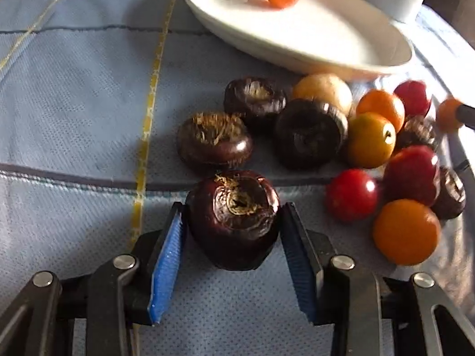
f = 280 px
Input: Zoomed in at the top of this image and scrolling down, which of the dark chestnut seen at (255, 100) or the large dark fruit seen at (232, 208) comes into view first?
Output: the dark chestnut
Input: Sweeping a ruler's edge bottom-to-top across the picture, which object does it meet first, the dark chestnut or the large dark fruit seen at (232, 208)?
Output: the large dark fruit
